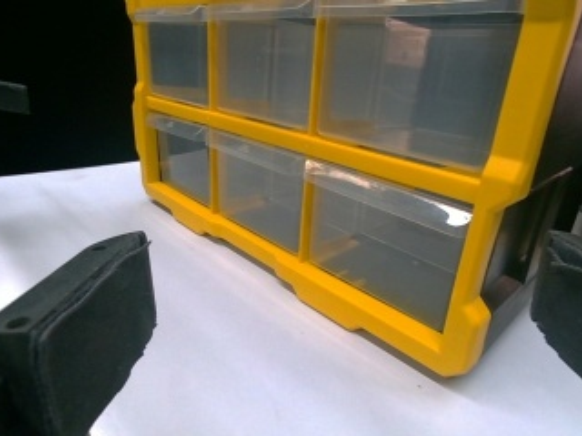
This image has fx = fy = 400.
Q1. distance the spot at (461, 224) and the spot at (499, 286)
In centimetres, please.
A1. 6.1 centimetres

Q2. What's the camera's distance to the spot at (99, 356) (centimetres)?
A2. 7.0 centimetres

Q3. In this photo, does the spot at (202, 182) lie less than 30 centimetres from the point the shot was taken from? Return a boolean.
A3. false

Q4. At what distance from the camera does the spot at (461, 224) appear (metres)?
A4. 0.193 metres

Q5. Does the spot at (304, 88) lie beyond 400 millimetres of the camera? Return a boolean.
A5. false

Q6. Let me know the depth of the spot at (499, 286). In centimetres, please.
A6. 22.5 centimetres

